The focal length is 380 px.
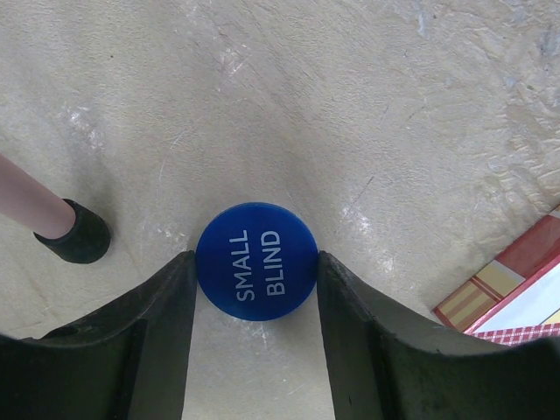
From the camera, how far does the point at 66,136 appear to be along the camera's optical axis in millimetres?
139

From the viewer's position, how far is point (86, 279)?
152 mm

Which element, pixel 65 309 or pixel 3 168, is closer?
pixel 3 168

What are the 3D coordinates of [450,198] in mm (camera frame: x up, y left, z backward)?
(4, -65, -148)

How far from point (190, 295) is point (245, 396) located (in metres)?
0.073

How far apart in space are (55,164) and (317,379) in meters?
0.139

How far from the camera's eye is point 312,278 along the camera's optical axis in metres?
0.144

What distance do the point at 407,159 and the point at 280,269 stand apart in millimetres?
63

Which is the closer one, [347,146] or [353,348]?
[353,348]

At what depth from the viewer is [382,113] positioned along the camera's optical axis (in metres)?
0.140

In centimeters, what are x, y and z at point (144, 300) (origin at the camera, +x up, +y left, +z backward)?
(-2.2, 3.3, -9.2)

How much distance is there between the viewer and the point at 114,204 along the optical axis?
5.71 inches

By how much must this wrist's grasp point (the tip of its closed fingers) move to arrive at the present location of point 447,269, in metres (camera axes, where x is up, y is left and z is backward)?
(0.005, -0.076, -0.007)

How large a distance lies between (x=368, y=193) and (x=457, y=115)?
0.042 m

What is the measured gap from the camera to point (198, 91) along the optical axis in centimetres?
13.7

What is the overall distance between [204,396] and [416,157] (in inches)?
5.29

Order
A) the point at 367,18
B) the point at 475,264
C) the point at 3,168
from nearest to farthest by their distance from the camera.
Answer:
1. the point at 3,168
2. the point at 367,18
3. the point at 475,264

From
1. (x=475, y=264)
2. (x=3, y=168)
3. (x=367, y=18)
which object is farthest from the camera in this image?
(x=475, y=264)

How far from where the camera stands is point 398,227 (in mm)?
150

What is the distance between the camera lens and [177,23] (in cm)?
13.2

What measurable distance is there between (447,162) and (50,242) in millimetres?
143

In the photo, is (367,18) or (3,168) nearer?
(3,168)

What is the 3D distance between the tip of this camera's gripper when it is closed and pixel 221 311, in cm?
2.2

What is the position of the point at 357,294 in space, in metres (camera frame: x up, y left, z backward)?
(-0.022, -0.020, -0.100)

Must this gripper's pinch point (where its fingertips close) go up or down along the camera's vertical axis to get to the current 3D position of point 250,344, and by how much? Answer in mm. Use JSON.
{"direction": "down", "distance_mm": 29}

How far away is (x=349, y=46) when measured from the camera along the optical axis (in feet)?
0.442

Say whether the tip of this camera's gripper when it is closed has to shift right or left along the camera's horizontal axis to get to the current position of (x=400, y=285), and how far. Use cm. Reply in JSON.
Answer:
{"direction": "right", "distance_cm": 5.8}
